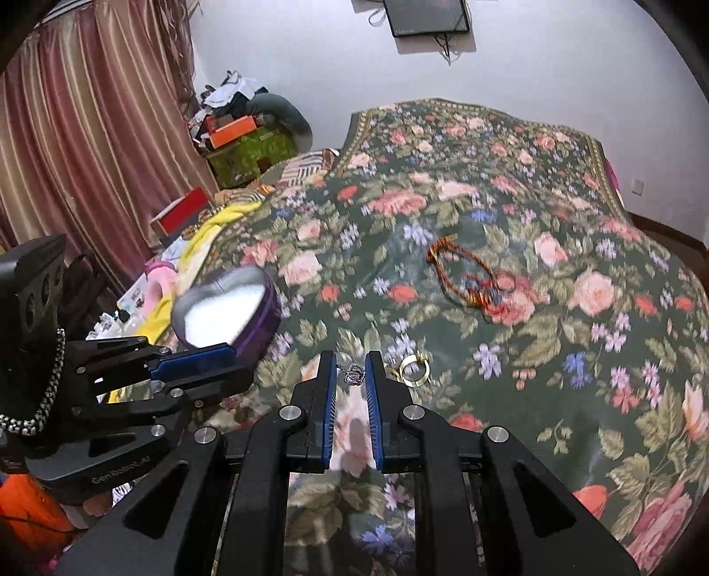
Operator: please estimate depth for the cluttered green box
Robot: about 1394 mm
